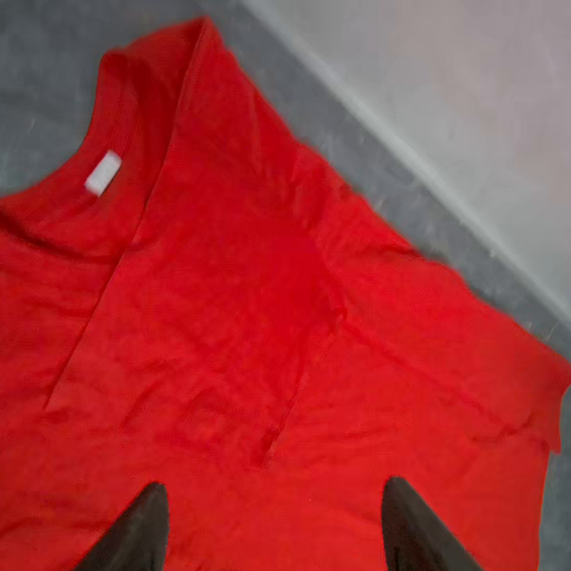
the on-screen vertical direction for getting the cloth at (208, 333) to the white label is up
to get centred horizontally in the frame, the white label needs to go right.
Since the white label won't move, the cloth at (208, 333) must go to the left in the image to meet it.
